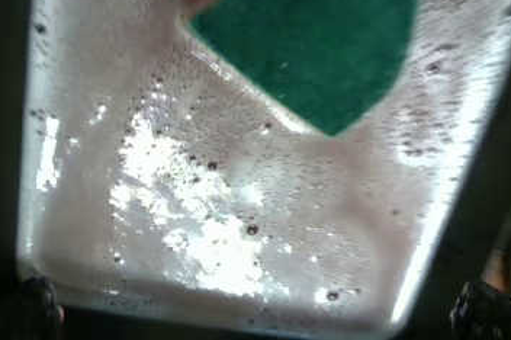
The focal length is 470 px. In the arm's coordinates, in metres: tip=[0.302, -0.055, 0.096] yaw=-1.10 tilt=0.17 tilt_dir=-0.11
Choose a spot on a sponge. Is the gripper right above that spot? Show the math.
Sponge: pixel (349, 6)
Going straight down, the gripper lands at: (234, 148)
Error right in the picture ≈ 0.036 m
Error up in the picture ≈ 0.055 m
Picture right, in the arm's axes = (cos(yaw), sin(yaw)) = (cos(-1.10), sin(-1.10)) = (0.454, -0.891)
Picture up, in the arm's axes = (-sin(yaw), cos(yaw)) = (0.891, 0.454)
Move = error right × picture right + error up × picture up = 0.036 × (0.454, -0.891) + 0.055 × (0.891, 0.454) = (0.065, -0.007) m
New position = tip + move = (0.302, -0.055) + (0.065, -0.007) = (0.367, -0.062) m
Distance to move = √(0.065² + (-0.007)²) = 0.065 m
Lined up (within 0.02 m)? 0.065 ≥ 0.02, so no
